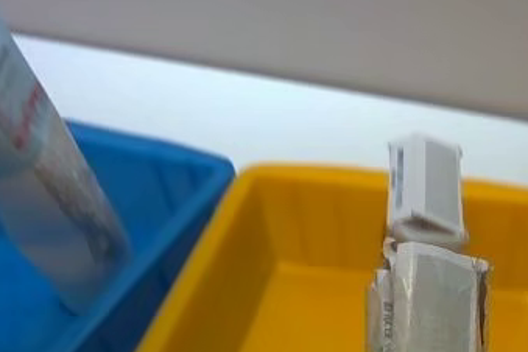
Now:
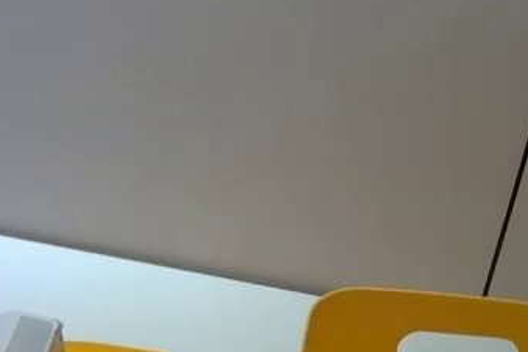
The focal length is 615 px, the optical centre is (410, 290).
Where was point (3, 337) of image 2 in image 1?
[418, 160]
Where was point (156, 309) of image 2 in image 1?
[486, 160]
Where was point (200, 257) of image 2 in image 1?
[520, 106]
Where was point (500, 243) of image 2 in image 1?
out of view
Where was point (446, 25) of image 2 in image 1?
out of view
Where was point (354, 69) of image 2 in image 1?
out of view
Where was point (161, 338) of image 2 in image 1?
hidden
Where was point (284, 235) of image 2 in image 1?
out of view
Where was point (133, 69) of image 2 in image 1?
out of view
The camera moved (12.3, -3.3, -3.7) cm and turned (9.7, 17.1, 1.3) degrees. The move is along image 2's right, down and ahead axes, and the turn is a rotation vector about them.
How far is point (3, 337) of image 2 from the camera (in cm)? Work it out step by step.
Match in image 1: (418, 160)
Lens distortion: too large to triangulate
Depth by eye ≈ 29.7 cm
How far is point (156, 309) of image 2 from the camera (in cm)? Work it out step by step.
Match in image 1: (486, 160)
Lens distortion: small
Corrected for the turn = (486, 160) rotated by (-9.7, -17.1, -1.3) degrees = (299, 267)
Disparity in x = 299 − 156 = 143 px
Pixels from centre = 299 − 410 = -111 px
Depth = (focal length × move right − pixels from centre × move ahead) / disparity = (615 × 12.3 − (-111) × (-3.7)) / 143 = (7564.5 − 410.7) / 143 = 7153.8 / 143 = 50.0 cm
